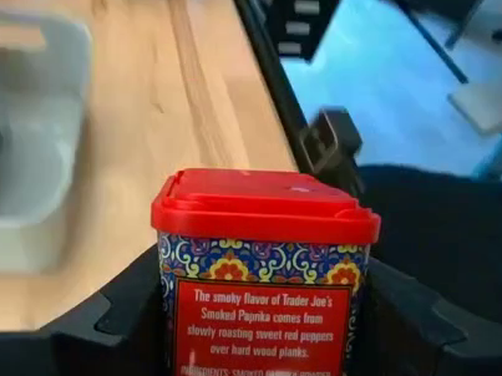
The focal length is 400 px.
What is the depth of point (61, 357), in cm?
4.2
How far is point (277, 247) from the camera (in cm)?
7.2
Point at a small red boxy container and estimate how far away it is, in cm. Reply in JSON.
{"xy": [267, 235], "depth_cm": 7.1}
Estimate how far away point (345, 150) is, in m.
0.335
